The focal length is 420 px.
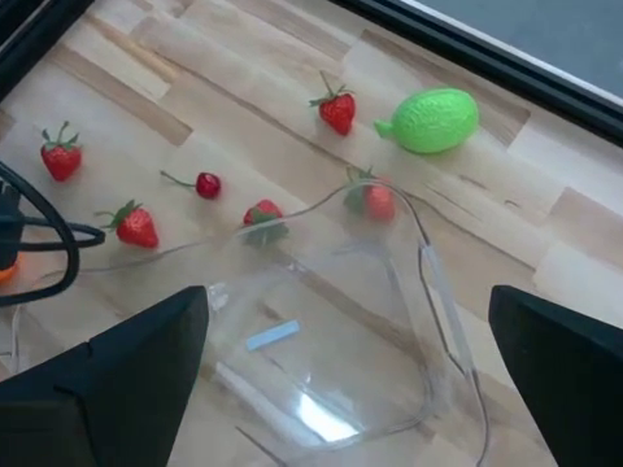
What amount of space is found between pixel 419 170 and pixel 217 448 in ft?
0.901

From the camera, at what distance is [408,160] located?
0.363 meters

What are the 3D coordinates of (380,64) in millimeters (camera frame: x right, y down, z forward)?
(65, -158, 392)

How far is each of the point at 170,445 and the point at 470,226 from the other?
0.992ft

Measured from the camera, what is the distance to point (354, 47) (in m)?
0.401

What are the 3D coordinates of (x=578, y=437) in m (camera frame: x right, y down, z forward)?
(0.050, 0.038, 0.077)

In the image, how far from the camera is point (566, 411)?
0.264ft

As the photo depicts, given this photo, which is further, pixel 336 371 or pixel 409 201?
pixel 409 201

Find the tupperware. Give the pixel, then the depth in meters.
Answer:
(336, 323), 0.335 meters

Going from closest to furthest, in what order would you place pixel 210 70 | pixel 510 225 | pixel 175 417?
1. pixel 175 417
2. pixel 510 225
3. pixel 210 70

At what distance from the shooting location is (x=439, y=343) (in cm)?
32.0

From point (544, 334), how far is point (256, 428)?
0.284 meters

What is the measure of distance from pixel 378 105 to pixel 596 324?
0.328m

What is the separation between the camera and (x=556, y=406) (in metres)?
0.083

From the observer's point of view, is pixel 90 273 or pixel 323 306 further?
pixel 90 273

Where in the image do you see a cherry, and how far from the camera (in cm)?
(207, 186), 36.4 cm

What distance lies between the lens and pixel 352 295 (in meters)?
0.339

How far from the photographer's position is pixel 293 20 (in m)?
0.420

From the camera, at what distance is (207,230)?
0.373 m
